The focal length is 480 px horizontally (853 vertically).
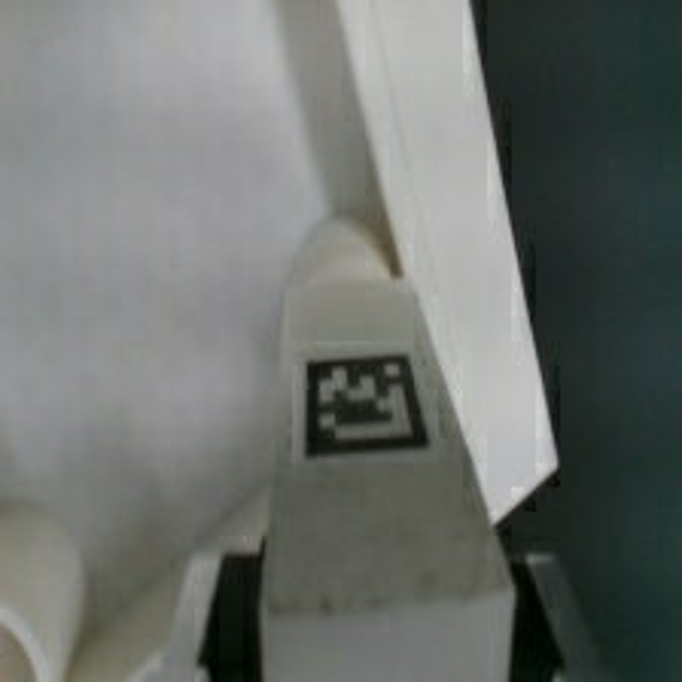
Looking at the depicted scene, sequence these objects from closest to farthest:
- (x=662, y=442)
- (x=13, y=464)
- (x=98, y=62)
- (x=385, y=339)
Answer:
(x=385, y=339)
(x=98, y=62)
(x=13, y=464)
(x=662, y=442)

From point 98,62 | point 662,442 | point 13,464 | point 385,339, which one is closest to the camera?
point 385,339

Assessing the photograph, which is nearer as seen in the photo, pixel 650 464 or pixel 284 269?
pixel 284 269

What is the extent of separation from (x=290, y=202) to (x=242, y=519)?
61mm

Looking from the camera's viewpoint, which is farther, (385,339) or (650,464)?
(650,464)

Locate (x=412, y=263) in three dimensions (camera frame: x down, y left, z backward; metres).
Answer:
(-0.011, -0.018, -0.127)

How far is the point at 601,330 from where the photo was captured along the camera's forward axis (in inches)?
6.49

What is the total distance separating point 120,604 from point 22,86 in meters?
0.098

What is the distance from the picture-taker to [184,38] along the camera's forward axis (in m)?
0.134

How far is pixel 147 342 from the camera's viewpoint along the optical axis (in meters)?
0.151

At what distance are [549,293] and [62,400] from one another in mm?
158

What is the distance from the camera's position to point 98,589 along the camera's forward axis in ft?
0.543

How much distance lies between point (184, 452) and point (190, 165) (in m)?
0.053

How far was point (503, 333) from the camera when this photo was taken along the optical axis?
0.133 meters

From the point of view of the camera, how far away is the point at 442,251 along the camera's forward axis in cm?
12.7

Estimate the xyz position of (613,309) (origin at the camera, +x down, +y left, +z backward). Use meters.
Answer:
(-0.005, -0.091, -0.164)

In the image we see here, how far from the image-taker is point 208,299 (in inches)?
5.90

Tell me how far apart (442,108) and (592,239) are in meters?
0.070

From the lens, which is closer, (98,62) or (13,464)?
(98,62)

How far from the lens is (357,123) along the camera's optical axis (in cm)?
14.3

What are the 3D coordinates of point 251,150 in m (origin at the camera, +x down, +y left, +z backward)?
(-0.031, 0.028, -0.142)

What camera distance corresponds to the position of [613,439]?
0.571 feet

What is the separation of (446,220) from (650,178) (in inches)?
3.11
